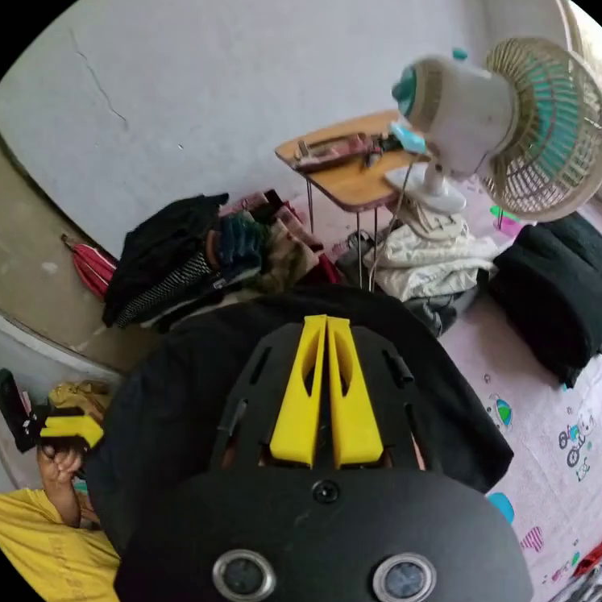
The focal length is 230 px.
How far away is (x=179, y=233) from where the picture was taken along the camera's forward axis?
0.506 metres

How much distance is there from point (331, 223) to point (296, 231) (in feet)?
0.868

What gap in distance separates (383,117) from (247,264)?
713 mm

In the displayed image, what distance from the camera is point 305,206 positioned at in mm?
1081

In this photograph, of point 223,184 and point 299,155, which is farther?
point 223,184

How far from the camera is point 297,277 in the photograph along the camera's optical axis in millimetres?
680

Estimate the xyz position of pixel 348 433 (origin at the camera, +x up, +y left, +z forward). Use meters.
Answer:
(-0.040, -0.014, 0.059)

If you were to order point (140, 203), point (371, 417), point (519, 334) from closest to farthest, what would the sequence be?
1. point (371, 417)
2. point (519, 334)
3. point (140, 203)

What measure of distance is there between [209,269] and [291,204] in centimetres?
73.0

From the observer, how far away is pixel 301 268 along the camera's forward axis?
670mm

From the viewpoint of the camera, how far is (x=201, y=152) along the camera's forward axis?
2.536ft

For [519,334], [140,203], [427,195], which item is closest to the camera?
[427,195]

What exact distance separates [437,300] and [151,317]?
0.847 metres

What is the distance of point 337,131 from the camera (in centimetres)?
59.9

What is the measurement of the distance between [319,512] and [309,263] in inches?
25.78

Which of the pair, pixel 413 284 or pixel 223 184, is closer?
pixel 413 284

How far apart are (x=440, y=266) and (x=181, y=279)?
0.707m

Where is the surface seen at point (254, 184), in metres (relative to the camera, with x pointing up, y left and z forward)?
(0.549, 0.228, 0.988)

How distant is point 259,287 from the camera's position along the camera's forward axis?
66.3 cm

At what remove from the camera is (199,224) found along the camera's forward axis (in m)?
0.522

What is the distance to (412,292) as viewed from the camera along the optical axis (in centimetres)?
58.5

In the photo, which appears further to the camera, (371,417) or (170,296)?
(170,296)

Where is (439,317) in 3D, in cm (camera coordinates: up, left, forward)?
(-4.2, -39.7, 56.8)
